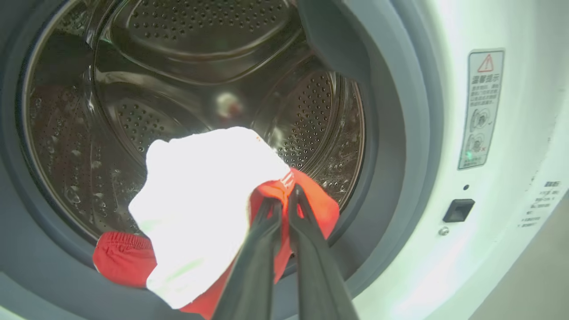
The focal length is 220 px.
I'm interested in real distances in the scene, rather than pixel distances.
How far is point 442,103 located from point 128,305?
307 mm

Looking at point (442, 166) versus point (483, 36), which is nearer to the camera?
point (483, 36)

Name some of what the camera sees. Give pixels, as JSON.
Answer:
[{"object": "steel drum", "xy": [178, 89]}]

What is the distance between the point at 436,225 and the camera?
0.598 feet

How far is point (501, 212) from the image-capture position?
171mm

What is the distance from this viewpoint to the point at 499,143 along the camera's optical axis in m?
0.153

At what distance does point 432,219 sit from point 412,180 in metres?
0.057

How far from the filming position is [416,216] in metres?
0.168

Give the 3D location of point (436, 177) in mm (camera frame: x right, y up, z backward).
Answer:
(114, -17, -161)

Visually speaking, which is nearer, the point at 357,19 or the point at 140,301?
the point at 357,19

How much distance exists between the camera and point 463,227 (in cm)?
18.7

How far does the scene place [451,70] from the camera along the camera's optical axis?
0.402 ft

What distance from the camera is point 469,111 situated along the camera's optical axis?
0.450 ft

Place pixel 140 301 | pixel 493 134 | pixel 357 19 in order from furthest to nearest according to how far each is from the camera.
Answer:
pixel 140 301
pixel 493 134
pixel 357 19

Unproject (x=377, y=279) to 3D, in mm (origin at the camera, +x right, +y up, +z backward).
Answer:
(89, -119, -205)

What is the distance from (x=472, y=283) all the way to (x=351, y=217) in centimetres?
13.5

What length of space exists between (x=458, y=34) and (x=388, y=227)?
0.136 metres

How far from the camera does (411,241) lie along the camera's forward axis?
0.613ft
